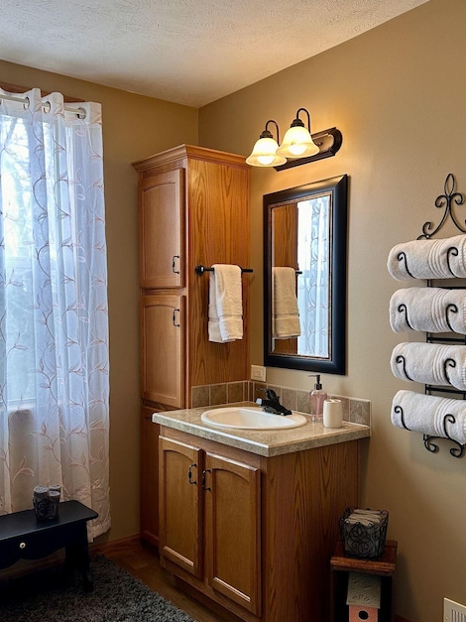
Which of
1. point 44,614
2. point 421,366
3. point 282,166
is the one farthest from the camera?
point 282,166

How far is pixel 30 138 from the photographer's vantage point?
299 cm

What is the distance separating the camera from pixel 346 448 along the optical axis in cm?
258

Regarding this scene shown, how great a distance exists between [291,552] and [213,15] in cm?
226

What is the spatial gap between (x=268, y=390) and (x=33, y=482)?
4.29 ft

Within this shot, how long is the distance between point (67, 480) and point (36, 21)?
7.25 ft

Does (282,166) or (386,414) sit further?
(282,166)

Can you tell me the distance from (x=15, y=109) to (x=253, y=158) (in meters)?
1.21

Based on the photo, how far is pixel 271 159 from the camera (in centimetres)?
281

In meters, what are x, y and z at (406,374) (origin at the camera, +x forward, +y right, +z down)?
(2.28, 0.68, 0.25)

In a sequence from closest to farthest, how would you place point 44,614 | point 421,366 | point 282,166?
1. point 421,366
2. point 44,614
3. point 282,166

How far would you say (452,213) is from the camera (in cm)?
230

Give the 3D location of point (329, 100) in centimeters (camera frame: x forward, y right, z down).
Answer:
(285, 46, -99)

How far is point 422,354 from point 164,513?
158cm

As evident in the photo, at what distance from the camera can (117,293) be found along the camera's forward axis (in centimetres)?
340

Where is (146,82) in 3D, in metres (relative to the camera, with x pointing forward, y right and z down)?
(3.32, -0.48, -1.25)

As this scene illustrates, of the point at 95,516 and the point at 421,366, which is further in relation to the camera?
the point at 95,516

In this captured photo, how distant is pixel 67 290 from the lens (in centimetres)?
309

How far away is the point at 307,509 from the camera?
243cm

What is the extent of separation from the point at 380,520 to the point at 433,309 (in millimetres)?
869

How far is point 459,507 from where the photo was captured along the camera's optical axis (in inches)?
88.7

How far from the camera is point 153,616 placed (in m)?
2.57
